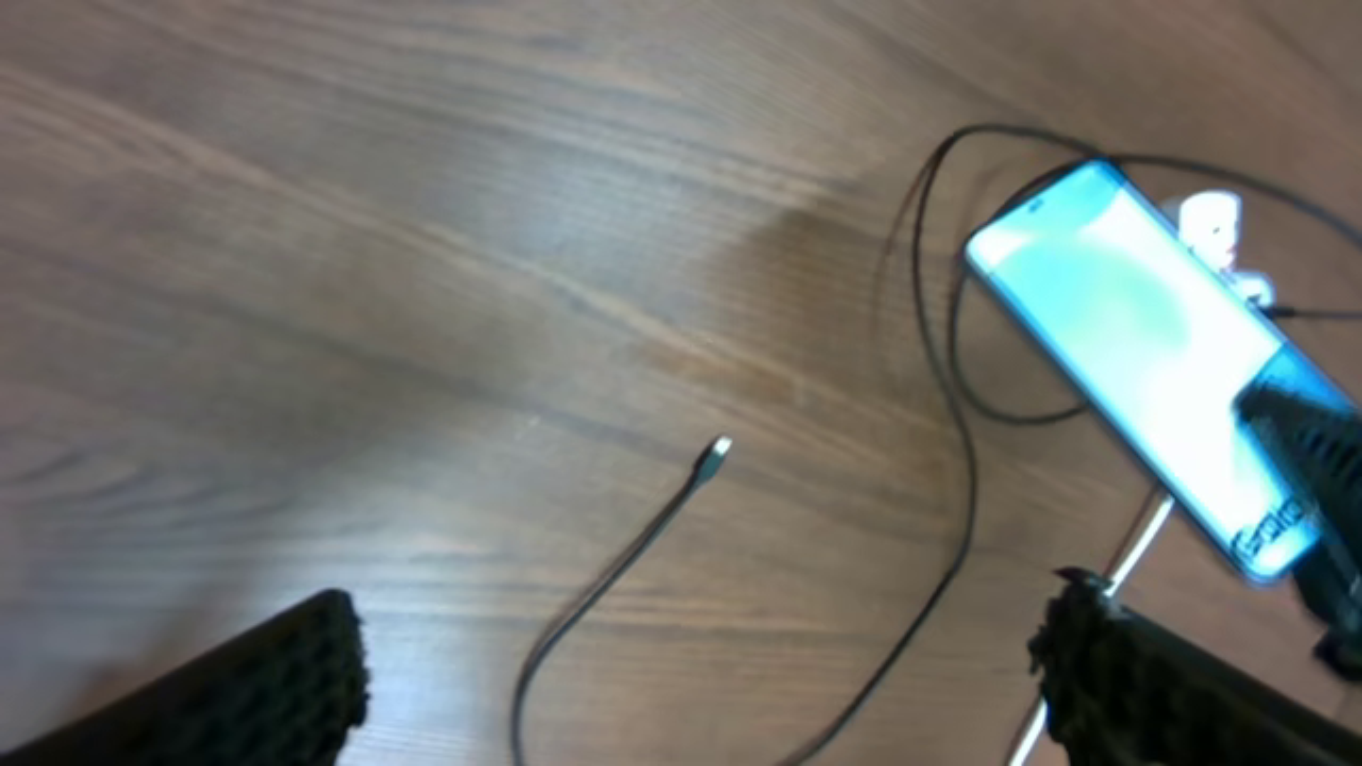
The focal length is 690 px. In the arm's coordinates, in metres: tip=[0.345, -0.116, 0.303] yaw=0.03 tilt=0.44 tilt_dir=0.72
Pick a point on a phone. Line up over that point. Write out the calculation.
Phone: pixel (1160, 343)
Going straight down, the gripper lands at: (488, 347)
Offset right in the picture ~ 0.226 m
Offset up in the picture ~ 0.022 m
Picture right, in the arm's axes = (cos(yaw), sin(yaw)) = (cos(0.03), sin(0.03)) = (1.000, 0.030)
Picture up, in the arm's axes = (-sin(yaw), cos(yaw)) = (-0.030, 1.000)
Move = offset right * picture right + offset up * picture up = 0.226 * (1.000, 0.030) + 0.022 * (-0.030, 1.000) = (0.225, 0.029) m
New position = tip + move = (0.345, -0.116) + (0.225, 0.029) = (0.570, -0.087) m
Distance to move = sqrt(0.225**2 + 0.029**2) = 0.227 m
Already lined up (within 0.02 m)? 0.227 >= 0.02, so no
